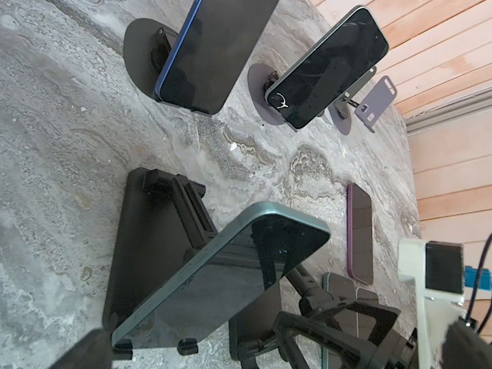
[request] Is the gripper's aim off the green-edged phone near (220, 284) by no more than 3.2 centimeters?
A) No B) Yes
[reply] A
[request] How far should the end effector advance along its axis to be level with the black stand near (146, 247)?
A) 23.0 centimeters B) 8.4 centimeters C) 13.9 centimeters
[reply] C
[request] how far in front of the tool tip is the green-edged phone near (220, 284), along the approach
A) 8.5 centimeters B) 5.0 centimeters C) 3.0 centimeters D) 14.4 centimeters
[reply] A
[request] Would the gripper have to move left or right to meet the black stand near (146, 247)?
A) left B) right
[reply] A
